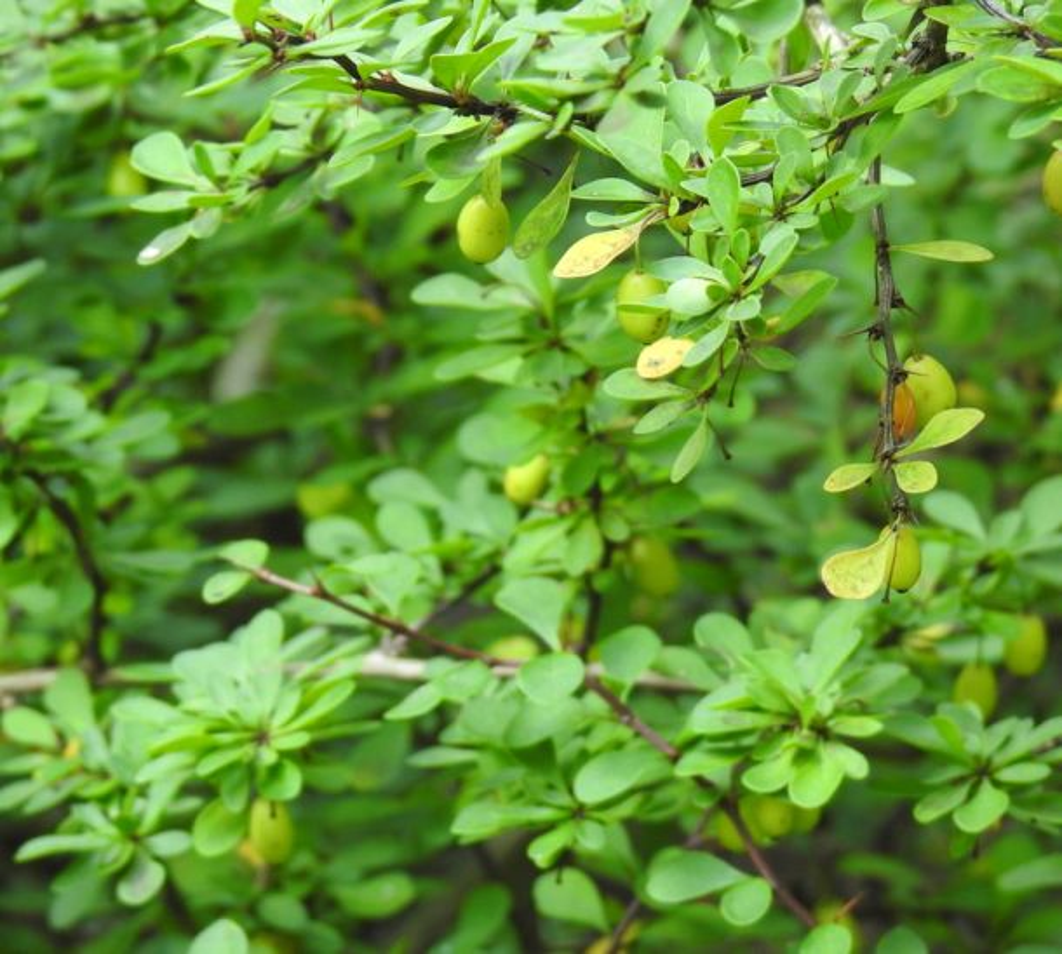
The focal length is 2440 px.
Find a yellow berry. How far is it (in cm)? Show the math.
Position in the image: (272, 831)
Endpoints: (265, 799), (279, 864)
Span in the image = sqrt((279 - 265)^2 + (864 - 799)^2) = 66 px
True span: about 1.1 cm
Distance from the camera = focal length * true span / span in the image = 2440 * 1.1 / 66 = 40.7 cm
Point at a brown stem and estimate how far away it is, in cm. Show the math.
Position in the image: (888, 342)
Endpoints: (878, 157), (899, 516)
Span in the image = sqrt((899 - 878)^2 + (516 - 157)^2) = 360 px
True span: about 4.6 cm
Distance from the camera = focal length * true span / span in the image = 2440 * 4.6 / 360 = 31.2 cm
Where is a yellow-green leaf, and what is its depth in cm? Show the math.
Position in the image: (947, 251)
Endpoints: (892, 248), (994, 256)
Span in the image = sqrt((994 - 892)^2 + (256 - 248)^2) = 102 px
True span: about 1.4 cm
Distance from the camera = focal length * true span / span in the image = 2440 * 1.4 / 102 = 33.5 cm
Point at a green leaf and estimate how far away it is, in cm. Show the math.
Position in the image: (545, 216)
Endpoints: (519, 256), (577, 154)
Span in the image = sqrt((577 - 519)^2 + (256 - 154)^2) = 117 px
True span: about 1.6 cm
Distance from the camera = focal length * true span / span in the image = 2440 * 1.6 / 117 = 33.4 cm
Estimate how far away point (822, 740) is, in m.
0.357
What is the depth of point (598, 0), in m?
0.306
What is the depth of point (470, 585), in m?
0.424
